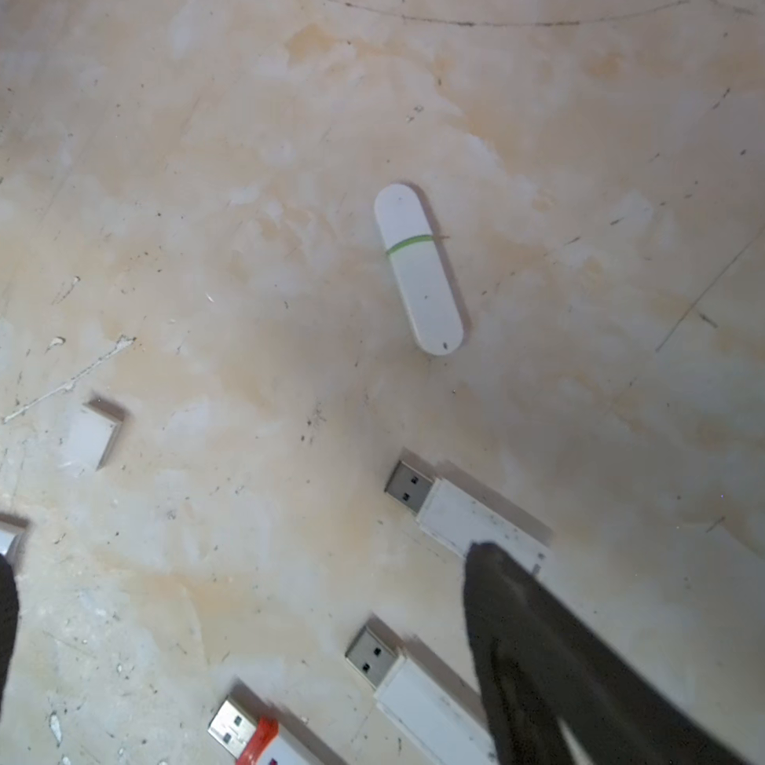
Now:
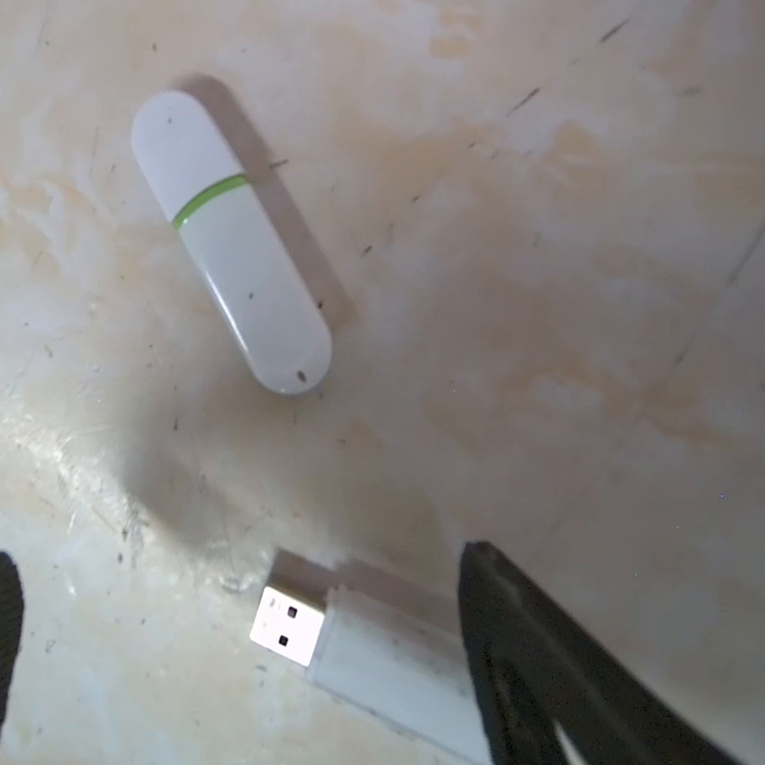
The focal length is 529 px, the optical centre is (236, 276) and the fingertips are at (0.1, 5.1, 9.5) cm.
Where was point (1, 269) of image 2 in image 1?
[267, 251]
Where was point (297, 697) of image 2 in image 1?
[398, 543]
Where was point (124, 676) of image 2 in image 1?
[286, 517]
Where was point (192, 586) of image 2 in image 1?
[346, 463]
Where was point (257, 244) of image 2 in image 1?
[434, 273]
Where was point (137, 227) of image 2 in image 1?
[358, 249]
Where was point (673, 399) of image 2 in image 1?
[626, 403]
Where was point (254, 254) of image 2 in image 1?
[432, 277]
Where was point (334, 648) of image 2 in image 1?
[436, 504]
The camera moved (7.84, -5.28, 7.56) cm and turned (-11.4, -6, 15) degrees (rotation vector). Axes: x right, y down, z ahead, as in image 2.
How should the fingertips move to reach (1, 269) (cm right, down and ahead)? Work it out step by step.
Match in image 1: (267, 251)
Lens distortion: small
Corrected for the turn = (267, 251) rotated by (11.4, 6, -15) degrees = (303, 128)
Disparity in x = 303 - 1 = 302 px
Pixels from centre = 303 - 236 = 67 px
Depth = (focal length * move right - pixels from centre * move ahead) / disparity = (529 * 7.84 - 67 * 7.56) / 302 = (4147.36 - 506.52) / 302 = 3640.84 / 302 = 12.1 cm
Right of the camera = (x - centre x) * depth / focal length = (1 - 236) * 12.1 / 529 = -5.4 cm
Down from the camera = (y - centre y) * depth / focal length = (269 - 276) * 12.1 / 529 = -0.2 cm
From the fingertips = (right, down, depth) - fingertips = (-5.4, -0.2, 12.1) - (0.1, 5.1, 9.5) = (-5.5, -5.3, 2.6) cm
Between the fingers? no
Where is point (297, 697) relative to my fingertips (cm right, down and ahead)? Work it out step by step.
Match in image 1: (398, 543)
Lens distortion: small
Corrected for the turn = (398, 543) rotated by (11.4, 6, -15) degrees = (496, 376)
Disparity in y = 376 - 697 = -321 px
Pixels from centre = 376 - 276 = 100 px
Depth = (focal length * move down - pixels from centre * move ahead) / disparity = (529 * (-5.28) - 100 * 7.56) / (-321) = (-2793.12 - 756) / (-321) = -3549.12 / (-321) = 11.1 cm
Right of the camera ~ 1.3 cm
Down from the camera ~ 8.3 cm
From the fingertips = (right, down, depth) - fingertips = (1.3, 8.3, 11.1) - (0.1, 5.1, 9.5) = (1.2, 3.2, 1.6) cm
Between the fingers? no
